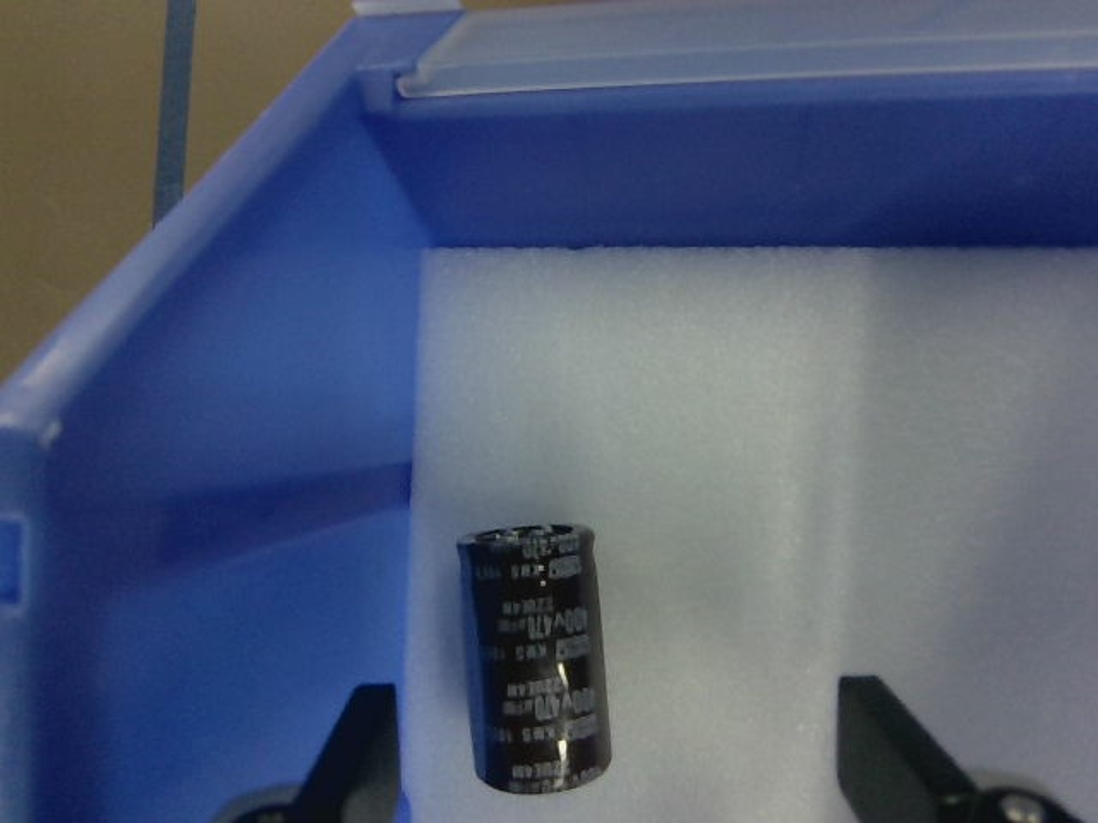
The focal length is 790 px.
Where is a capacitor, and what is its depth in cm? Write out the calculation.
Location: (536, 672)
Endpoints: (467, 664), (602, 654)
Size in pixels = √((602 - 467)² + (664 - 654)²) = 135 px
Physical size ≈ 3.3 cm
Distance from the camera = focal length · physical size / size in pixels = 790 · 3.3 / 135 = 19.3 cm
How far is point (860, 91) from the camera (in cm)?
14.7
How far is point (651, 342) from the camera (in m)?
0.21
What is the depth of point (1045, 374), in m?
0.19
